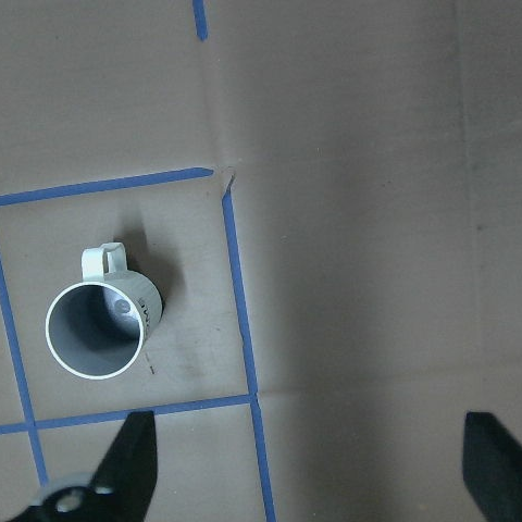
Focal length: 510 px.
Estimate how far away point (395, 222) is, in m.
0.50
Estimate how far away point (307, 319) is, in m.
0.52
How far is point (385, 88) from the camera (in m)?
0.48
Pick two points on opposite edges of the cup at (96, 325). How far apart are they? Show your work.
Real size ≈ 10.5 cm
Edges: (69, 370), (131, 271)
Size in pixels = √((131 − 69)² + (370 − 271)²) = 117 px
